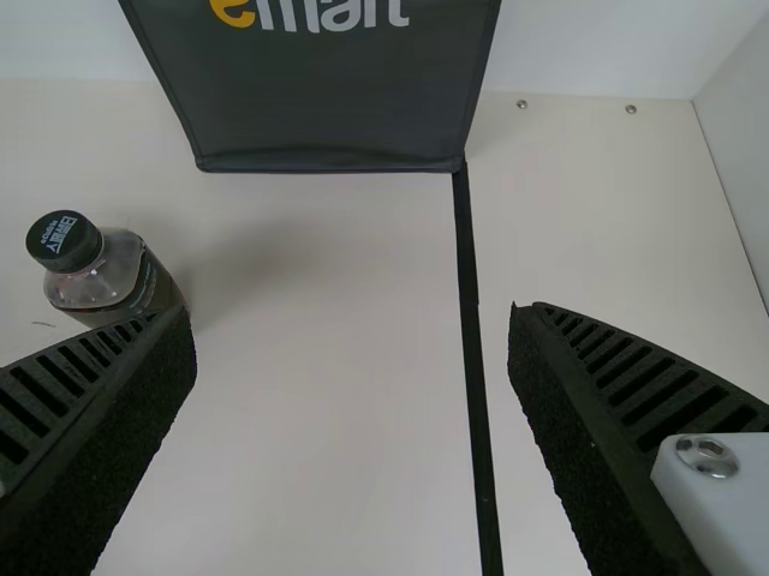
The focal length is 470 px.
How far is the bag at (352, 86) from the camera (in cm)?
42.7
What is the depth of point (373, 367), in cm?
43.9
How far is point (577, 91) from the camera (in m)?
0.59
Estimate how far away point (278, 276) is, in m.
0.47
